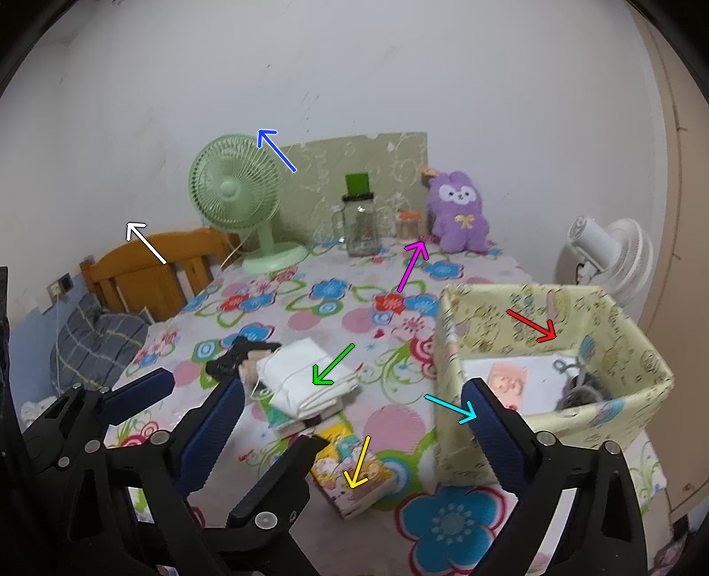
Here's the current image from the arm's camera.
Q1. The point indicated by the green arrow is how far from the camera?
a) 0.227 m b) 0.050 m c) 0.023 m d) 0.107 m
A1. a) 0.227 m

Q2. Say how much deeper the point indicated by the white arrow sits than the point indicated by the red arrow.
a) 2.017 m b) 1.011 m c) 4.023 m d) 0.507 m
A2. d) 0.507 m

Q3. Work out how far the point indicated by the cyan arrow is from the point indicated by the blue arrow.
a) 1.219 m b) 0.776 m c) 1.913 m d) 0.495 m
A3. b) 0.776 m

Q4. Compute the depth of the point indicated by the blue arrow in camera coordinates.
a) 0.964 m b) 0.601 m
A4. b) 0.601 m

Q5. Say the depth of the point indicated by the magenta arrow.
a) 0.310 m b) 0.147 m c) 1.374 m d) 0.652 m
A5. d) 0.652 m

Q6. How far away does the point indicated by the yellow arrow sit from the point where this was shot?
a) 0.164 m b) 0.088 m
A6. a) 0.164 m

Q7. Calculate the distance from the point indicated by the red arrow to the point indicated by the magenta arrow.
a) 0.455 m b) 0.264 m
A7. a) 0.455 m

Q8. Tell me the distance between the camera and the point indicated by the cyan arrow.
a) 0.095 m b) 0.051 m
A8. a) 0.095 m

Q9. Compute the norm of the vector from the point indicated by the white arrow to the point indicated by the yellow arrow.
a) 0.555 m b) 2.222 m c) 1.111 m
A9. c) 1.111 m

